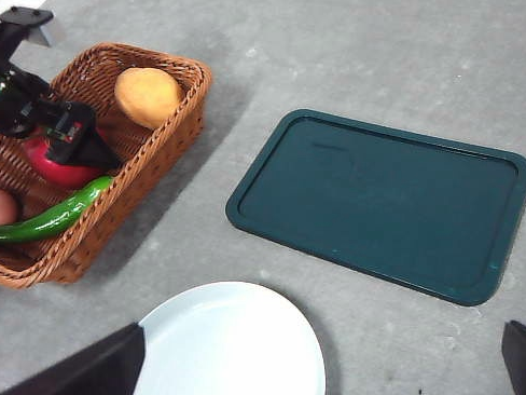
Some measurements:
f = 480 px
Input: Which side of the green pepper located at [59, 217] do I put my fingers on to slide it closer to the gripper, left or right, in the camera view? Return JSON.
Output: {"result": "left"}
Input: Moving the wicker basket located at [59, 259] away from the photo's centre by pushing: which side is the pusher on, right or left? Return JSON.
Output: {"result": "right"}
